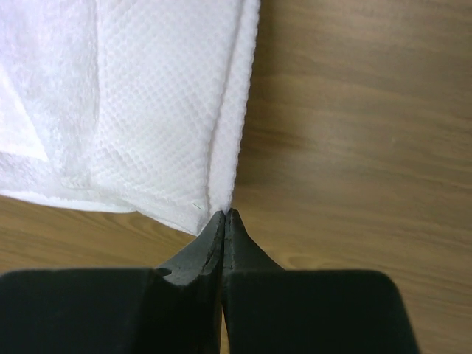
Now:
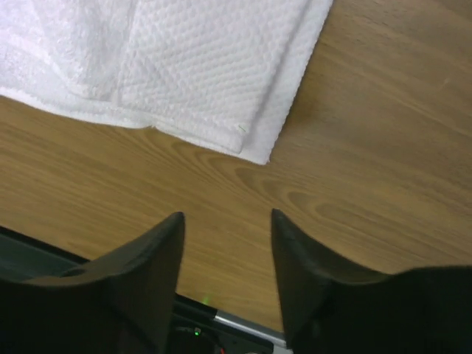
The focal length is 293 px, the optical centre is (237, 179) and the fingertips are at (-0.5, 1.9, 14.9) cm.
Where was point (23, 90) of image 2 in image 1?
[34, 191]
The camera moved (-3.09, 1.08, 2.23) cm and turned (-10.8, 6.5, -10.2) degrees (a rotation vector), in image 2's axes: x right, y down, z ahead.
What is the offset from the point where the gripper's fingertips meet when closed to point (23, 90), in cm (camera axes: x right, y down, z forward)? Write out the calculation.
Match in image 1: (34, 191)
Lens distortion: too large to triangulate
Estimated depth ≈ 18.0 cm
Right of the camera ≈ -13.3 cm
Down from the camera ≈ -5.5 cm
From the fingertips = (right, down, depth) - fingertips = (-13.3, -5.5, 18.0) - (-0.5, 1.9, 14.9) = (-12.8, -7.4, 3.1) cm
If I closed now, would that point be between the fingertips? no
